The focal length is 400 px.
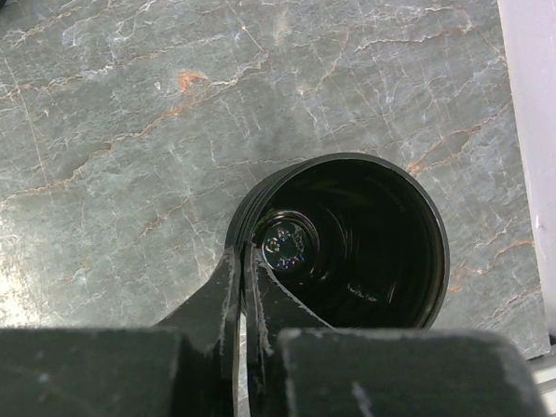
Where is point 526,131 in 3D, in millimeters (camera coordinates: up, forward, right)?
(64, 348, 205)

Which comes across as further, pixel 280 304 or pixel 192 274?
pixel 192 274

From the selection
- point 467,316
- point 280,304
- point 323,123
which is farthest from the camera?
point 467,316

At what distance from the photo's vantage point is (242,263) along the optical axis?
0.416ft

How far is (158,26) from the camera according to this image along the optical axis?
0.264 meters

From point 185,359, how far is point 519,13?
0.409 metres

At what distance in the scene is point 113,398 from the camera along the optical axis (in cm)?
3.0

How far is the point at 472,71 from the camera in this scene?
333mm

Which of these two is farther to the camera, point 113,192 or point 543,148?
point 543,148

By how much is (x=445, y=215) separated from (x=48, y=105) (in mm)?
298

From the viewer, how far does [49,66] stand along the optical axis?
0.806 feet

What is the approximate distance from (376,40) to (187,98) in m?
0.150

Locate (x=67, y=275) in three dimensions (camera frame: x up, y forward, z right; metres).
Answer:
(-0.043, 0.250, -0.136)

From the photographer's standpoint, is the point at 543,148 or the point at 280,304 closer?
the point at 280,304

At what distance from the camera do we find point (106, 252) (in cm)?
25.6

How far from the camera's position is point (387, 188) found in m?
0.180

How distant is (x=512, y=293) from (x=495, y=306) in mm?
19

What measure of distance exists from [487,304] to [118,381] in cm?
36.4

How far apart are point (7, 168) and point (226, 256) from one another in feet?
0.627

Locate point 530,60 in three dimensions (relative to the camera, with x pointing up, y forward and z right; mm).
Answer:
(122, 348, 208)

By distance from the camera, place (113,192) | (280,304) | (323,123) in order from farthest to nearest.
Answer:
(323,123)
(113,192)
(280,304)

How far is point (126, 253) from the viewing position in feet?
0.851

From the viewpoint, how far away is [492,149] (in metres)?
0.339
